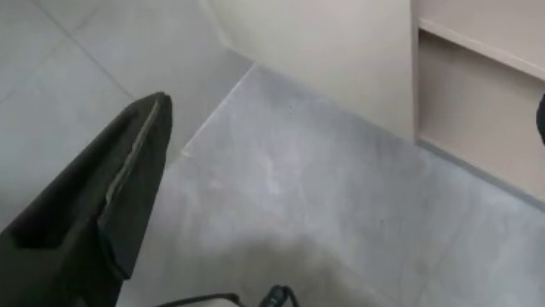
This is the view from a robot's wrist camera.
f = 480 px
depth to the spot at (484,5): 512 mm.
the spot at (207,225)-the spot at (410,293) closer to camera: The spot at (410,293).
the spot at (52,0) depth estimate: 681 mm.
